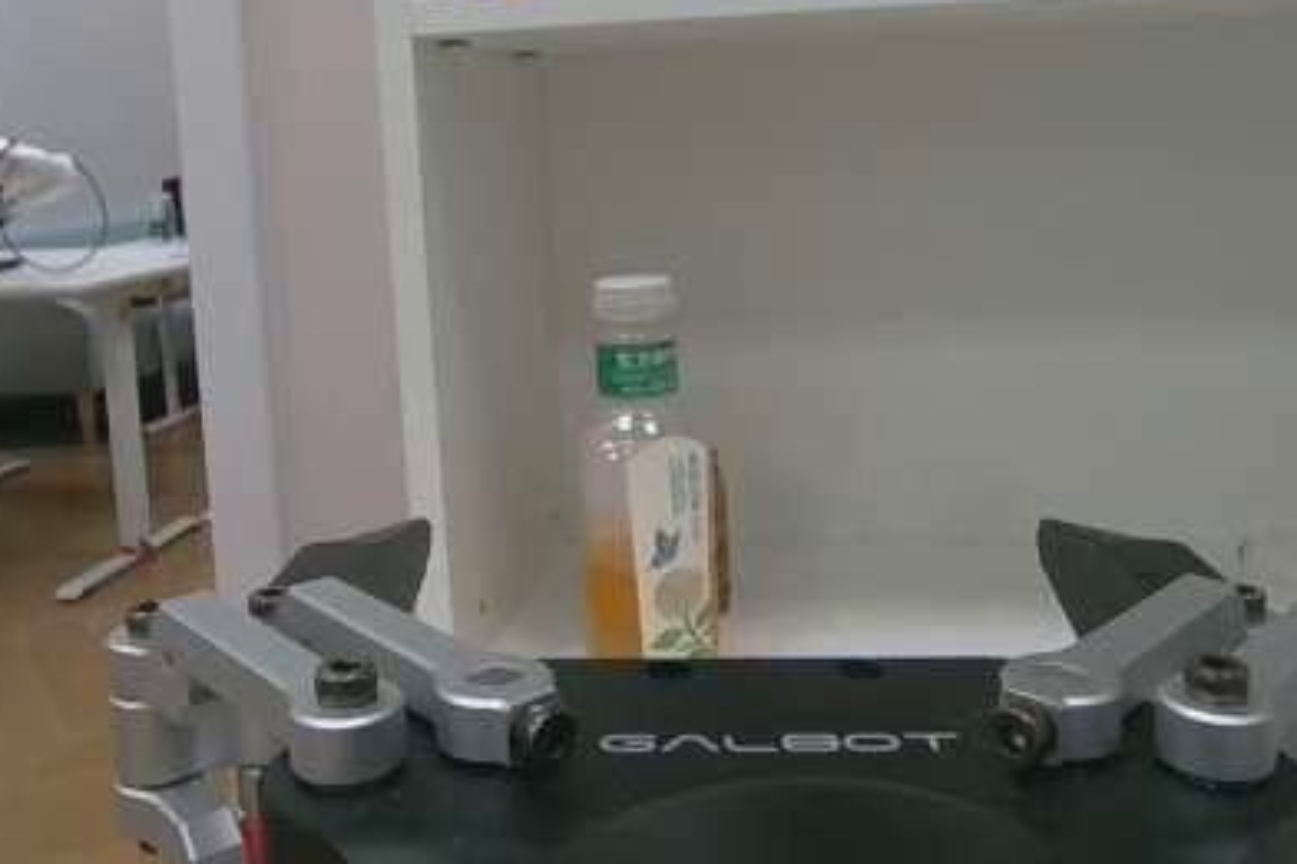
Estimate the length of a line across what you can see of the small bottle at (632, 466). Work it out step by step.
Physical size ≈ 6.4 cm
Endpoints: (583, 468), (712, 465)
Apparent size = √((712 − 583)² + (468 − 465)²) = 129 px
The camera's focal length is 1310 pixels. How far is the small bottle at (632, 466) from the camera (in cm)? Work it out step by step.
Distance = focal length × physical size ÷ apparent size = 1310 × 6.4 ÷ 129 = 65.0 cm
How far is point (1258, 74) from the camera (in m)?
0.791
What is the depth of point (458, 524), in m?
0.666
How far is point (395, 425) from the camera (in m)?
0.907
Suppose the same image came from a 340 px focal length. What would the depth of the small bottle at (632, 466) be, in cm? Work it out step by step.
Distance = focal length × physical size ÷ apparent size = 340 × 6.4 ÷ 129 = 16.9 cm
